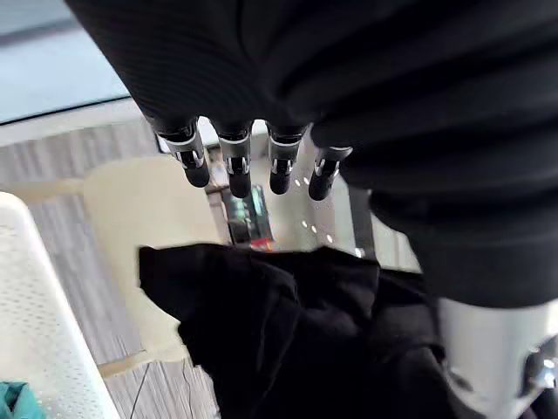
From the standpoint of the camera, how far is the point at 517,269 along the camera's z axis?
0.206 ft

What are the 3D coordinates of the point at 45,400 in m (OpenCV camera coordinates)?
(-0.316, 0.240, 0.341)

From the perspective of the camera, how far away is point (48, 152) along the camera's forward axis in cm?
94.9

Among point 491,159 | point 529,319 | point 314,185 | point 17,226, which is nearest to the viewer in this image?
point 491,159

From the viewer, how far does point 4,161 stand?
820mm

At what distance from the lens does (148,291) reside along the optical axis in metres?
0.18

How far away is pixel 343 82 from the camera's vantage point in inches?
2.37

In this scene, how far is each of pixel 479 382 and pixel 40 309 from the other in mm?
440

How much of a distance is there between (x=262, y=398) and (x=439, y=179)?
0.15m

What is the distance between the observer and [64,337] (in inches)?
13.16

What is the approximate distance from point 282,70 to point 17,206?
0.38m

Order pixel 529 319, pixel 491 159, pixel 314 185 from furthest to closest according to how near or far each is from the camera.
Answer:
pixel 314 185, pixel 529 319, pixel 491 159

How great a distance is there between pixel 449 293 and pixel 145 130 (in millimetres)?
1884

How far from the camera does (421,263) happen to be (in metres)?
0.09

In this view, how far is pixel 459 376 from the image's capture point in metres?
0.11

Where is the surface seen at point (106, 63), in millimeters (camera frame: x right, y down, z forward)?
(-315, -272, 464)

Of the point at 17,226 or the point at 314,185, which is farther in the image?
the point at 17,226

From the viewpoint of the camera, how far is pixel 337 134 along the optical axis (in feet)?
0.24

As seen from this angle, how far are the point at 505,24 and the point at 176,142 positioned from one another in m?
0.12

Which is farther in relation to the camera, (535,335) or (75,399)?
(75,399)

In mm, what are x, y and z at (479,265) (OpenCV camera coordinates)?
(49, 12, 67)

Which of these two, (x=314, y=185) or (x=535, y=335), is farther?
(x=314, y=185)

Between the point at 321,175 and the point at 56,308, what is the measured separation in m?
0.37
